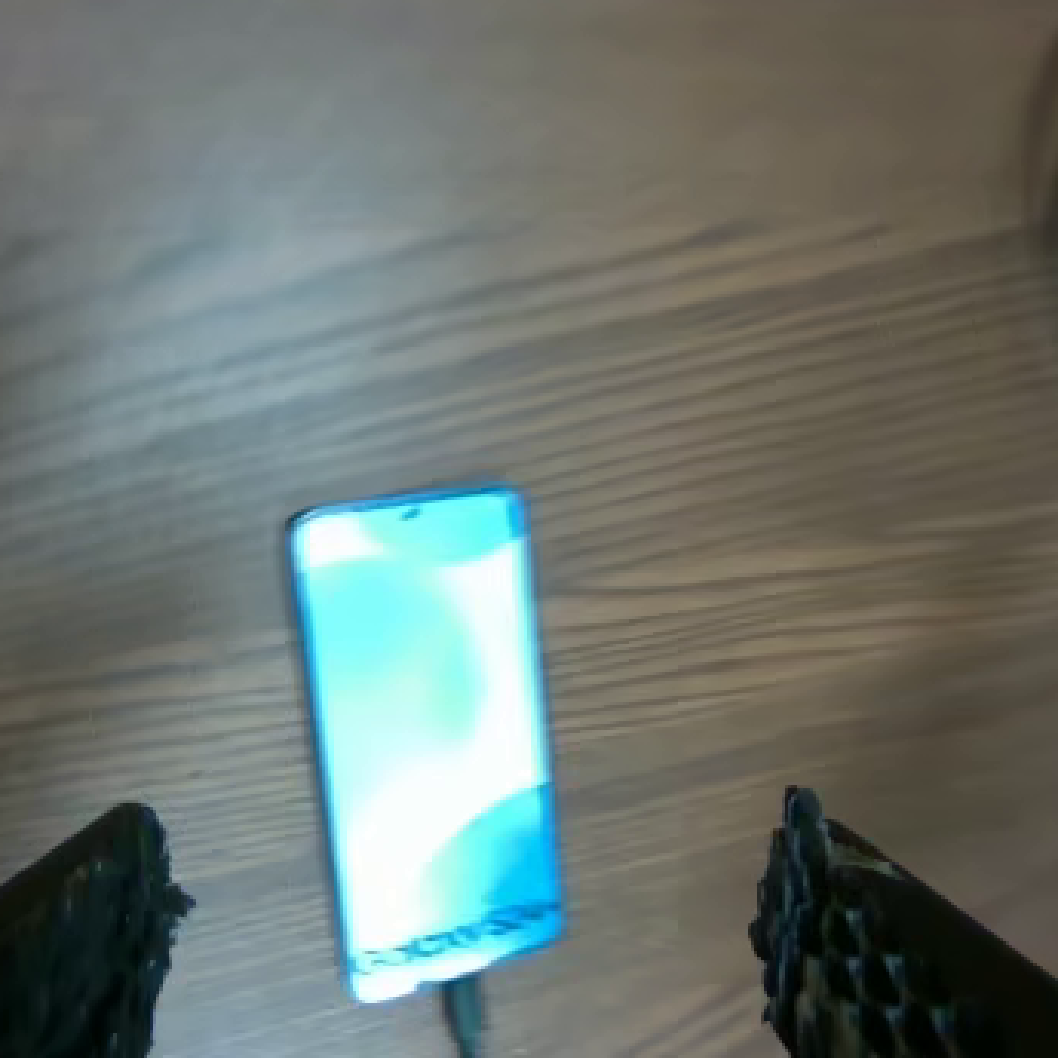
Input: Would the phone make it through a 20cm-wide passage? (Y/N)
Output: Y
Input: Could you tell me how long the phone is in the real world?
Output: 15.9cm
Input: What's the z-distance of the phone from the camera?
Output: 30.8cm
